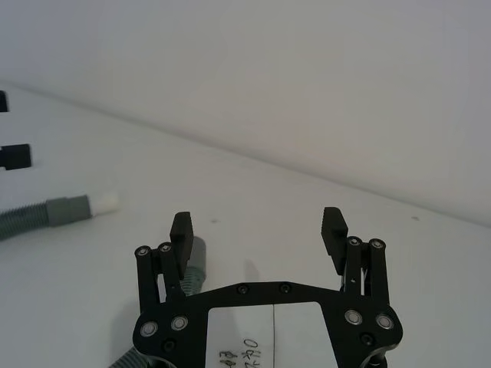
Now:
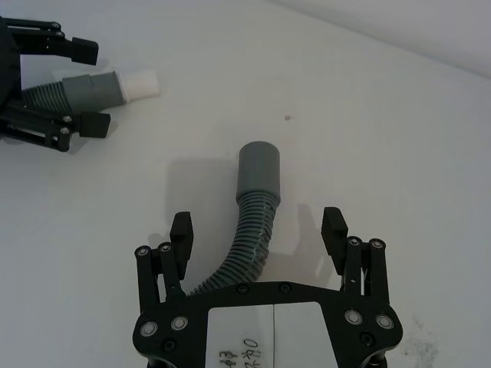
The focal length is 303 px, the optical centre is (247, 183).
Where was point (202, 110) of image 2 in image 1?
[150, 219]
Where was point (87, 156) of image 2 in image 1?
[58, 256]
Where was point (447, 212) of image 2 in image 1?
[327, 281]
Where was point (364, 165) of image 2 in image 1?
[268, 252]
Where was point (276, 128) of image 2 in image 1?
[205, 230]
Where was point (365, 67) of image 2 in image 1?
[269, 187]
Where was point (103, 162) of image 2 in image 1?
[71, 260]
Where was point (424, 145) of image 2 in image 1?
[310, 237]
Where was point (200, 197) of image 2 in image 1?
hidden
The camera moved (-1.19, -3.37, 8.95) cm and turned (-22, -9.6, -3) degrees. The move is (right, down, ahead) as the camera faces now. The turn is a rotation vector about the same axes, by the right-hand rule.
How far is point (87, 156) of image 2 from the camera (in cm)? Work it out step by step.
In image 1: (58, 256)
Lens distortion: small
With the camera's turn undone = (58, 256) rotated by (22, 9.6, 3) degrees = (124, 129)
Disparity in x = 124 - 87 = 37 px
Pixels from centre = 124 - 247 = -123 px
Depth = (focal length · move right - pixels from centre · move ahead) / disparity = (303 · (-1.19) - (-123) · 8.95) / 37 = (-360.57 - (-1100.85)) / 37 = 740.28 / 37 = 20.0 cm
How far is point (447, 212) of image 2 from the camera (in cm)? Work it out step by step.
In image 1: (327, 281)
Lens distortion: small
With the camera's turn undone = (327, 281) rotated by (22, 9.6, 3) degrees = (377, 169)
Disparity in x = 377 - 447 = -70 px
Pixels from centre = 377 - 247 = 130 px
Depth = (focal length · move right - pixels from centre · move ahead) / disparity = (303 · (-1.19) - 130 · 8.95) / (-70) = (-360.57 - 1163.5) / (-70) = -1524.07 / (-70) = 21.8 cm
